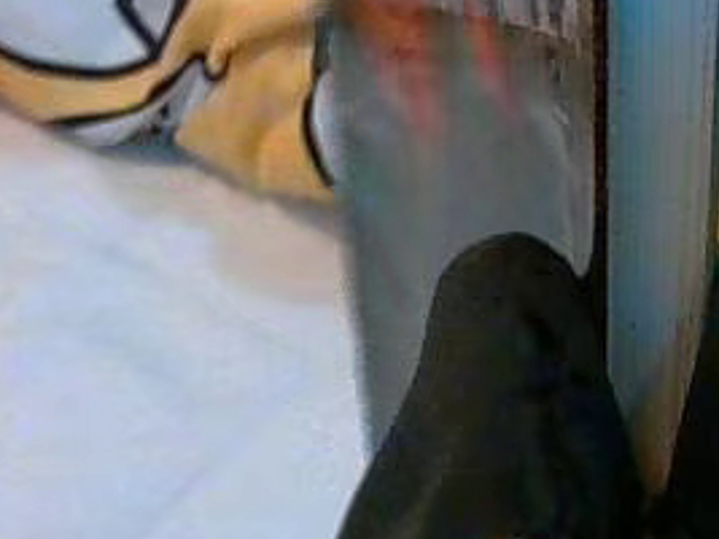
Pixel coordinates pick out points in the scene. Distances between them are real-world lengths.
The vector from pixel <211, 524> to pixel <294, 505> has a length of 0.9 in.
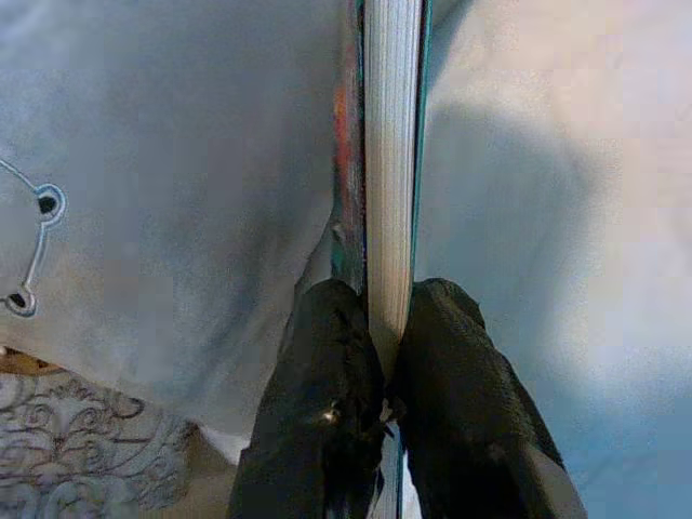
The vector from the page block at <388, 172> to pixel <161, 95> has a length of 7.1 in.
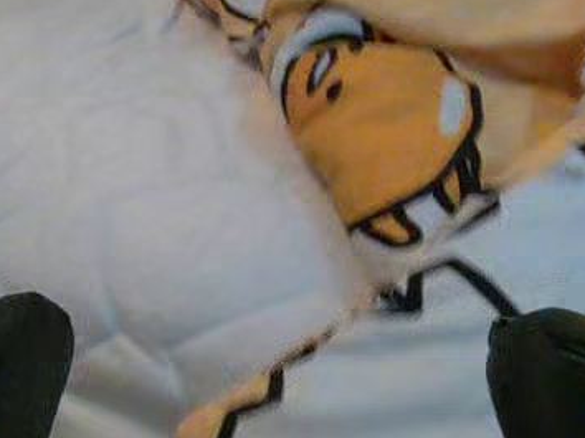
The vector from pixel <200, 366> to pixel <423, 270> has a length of 5.3 in.
